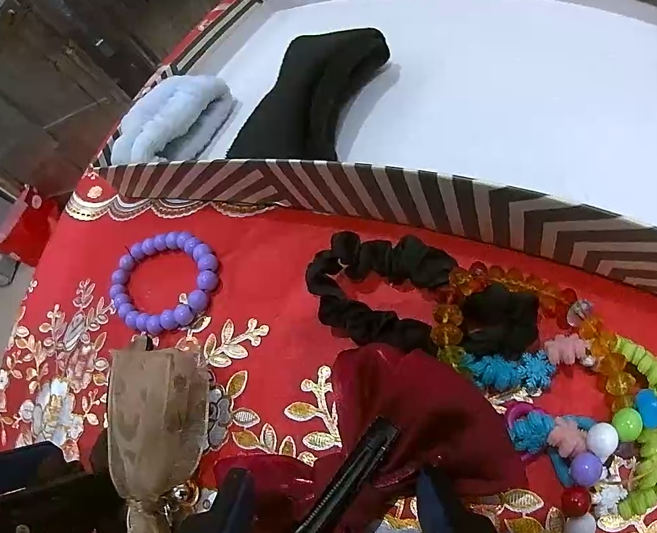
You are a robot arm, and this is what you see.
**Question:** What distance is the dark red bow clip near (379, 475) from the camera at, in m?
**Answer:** 0.108

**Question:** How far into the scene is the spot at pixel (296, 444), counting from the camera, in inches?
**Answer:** 5.3

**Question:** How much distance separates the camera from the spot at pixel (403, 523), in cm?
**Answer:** 11.0

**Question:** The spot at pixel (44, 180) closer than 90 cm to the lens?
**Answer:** no

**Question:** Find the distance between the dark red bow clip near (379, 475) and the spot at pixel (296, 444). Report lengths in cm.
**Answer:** 3.8

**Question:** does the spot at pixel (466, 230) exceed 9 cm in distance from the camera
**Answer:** yes

